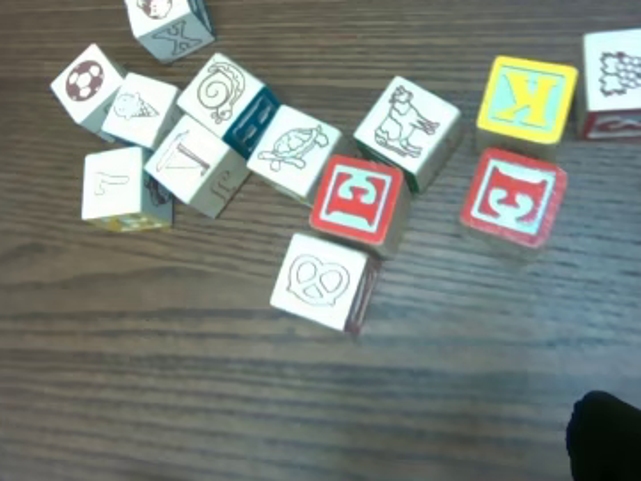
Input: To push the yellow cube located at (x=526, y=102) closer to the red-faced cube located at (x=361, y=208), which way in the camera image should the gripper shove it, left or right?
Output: left
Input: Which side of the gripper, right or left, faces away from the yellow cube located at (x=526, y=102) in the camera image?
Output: left
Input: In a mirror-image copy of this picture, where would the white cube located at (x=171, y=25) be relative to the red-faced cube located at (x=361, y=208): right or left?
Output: right
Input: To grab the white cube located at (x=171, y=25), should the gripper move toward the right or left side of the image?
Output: left
